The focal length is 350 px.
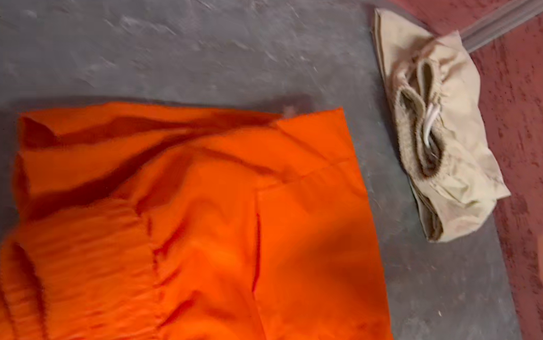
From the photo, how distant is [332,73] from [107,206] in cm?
28.9

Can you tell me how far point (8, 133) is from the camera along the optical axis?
213mm

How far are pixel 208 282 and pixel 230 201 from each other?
5.2 cm

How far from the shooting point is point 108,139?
208mm

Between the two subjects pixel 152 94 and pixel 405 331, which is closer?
pixel 152 94

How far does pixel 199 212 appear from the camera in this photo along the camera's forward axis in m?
0.210

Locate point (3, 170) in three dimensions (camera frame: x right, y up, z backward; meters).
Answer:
(-0.135, -0.002, -0.207)

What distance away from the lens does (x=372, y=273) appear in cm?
31.7

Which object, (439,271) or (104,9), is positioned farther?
(439,271)

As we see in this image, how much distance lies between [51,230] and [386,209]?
1.059 ft

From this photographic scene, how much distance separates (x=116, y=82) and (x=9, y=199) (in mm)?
91

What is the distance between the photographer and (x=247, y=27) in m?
0.342

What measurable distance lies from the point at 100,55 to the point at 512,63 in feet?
2.350

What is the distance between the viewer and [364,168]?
0.391 meters

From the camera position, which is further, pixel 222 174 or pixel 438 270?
pixel 438 270

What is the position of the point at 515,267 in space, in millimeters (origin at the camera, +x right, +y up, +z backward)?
(488, -179, -612)

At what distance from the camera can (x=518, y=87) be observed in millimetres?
634

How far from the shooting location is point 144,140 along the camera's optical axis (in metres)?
0.220

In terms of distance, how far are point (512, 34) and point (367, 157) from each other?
0.502m

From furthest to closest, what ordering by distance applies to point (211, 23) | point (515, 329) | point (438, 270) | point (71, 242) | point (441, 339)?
point (515, 329) > point (438, 270) > point (441, 339) > point (211, 23) > point (71, 242)

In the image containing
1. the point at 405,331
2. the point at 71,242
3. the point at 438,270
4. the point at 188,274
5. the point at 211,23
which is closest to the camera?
the point at 71,242

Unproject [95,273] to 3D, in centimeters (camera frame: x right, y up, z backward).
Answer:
(-7.9, -4.6, -17.3)

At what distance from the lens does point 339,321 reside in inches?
11.38
